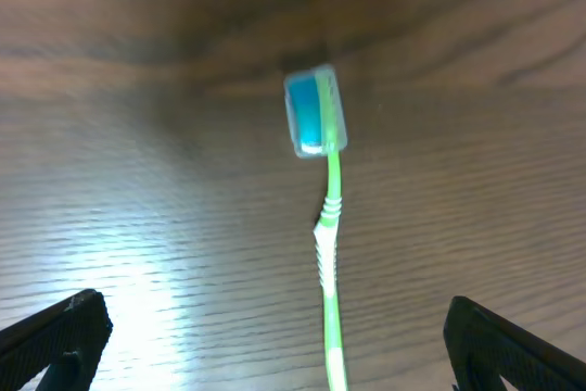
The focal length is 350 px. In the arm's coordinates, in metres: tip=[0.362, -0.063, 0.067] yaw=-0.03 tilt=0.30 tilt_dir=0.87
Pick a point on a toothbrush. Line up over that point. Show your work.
Toothbrush: at (314, 104)
Spot straight below the gripper: (241, 234)
Gap right in the picture ≈ 0.027 m
Gap up in the picture ≈ 0.061 m
Picture right, in the arm's axes = (cos(yaw), sin(yaw)) = (cos(-0.03), sin(-0.03)) = (1.000, -0.030)
Picture up, in the arm's axes = (-sin(yaw), cos(yaw)) = (0.030, 1.000)
Move = gap right × picture right + gap up × picture up = 0.027 × (1.000, -0.030) + 0.061 × (0.030, 1.000) = (0.029, 0.060) m
Goal = tip + move = (0.362, -0.063) + (0.029, 0.060) = (0.391, -0.003) m
Length of the move = √(0.029² + 0.060²) = 0.067 m
Lined up already (within 0.02 m)? 0.067 ≥ 0.02, so no
